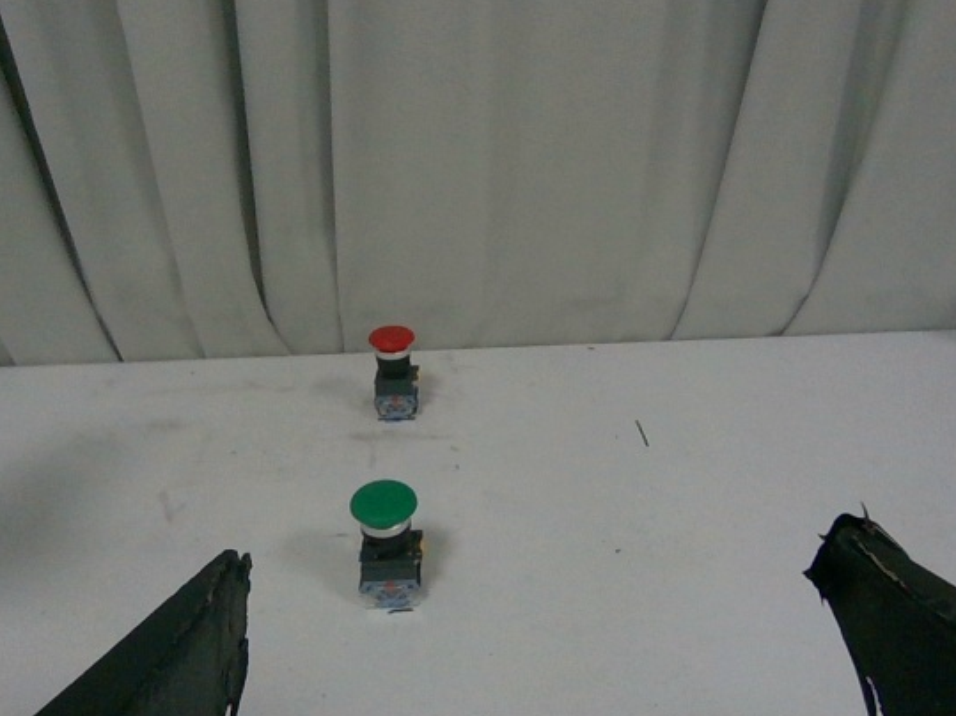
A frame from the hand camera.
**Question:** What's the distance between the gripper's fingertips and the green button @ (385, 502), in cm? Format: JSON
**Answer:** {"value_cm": 30.8}

